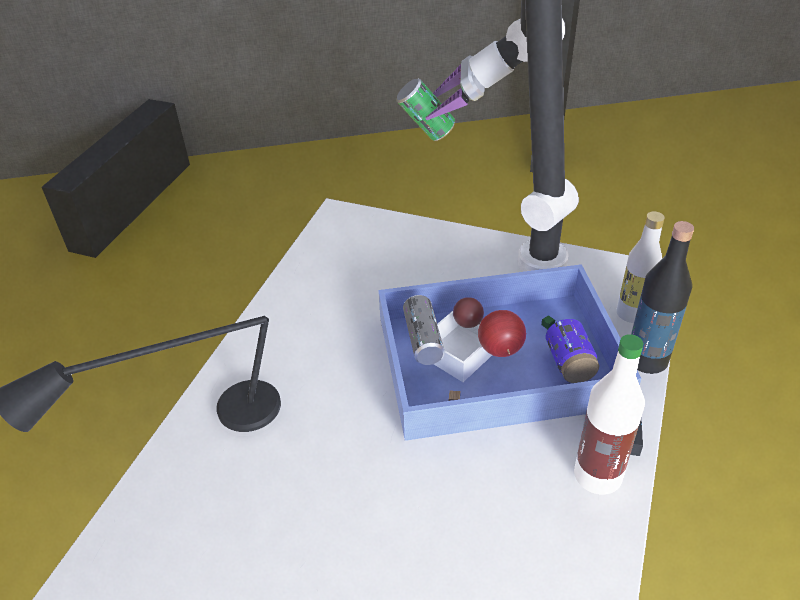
depth of the can at (423,330):
1.31 m.
the spot at (430,319)–the bottle at (664,302) distance:
0.39 m.
the spot at (591,169) depth from viewpoint:
3.53 m.
the can at (423,330) → the spot at (765,246) length:
2.30 m.
camera-to-bottle at (664,302) distance:
1.25 m.
the spot at (516,343) z distance from camera:
1.30 m.
distance from camera to the spot at (585,310):
1.46 m.
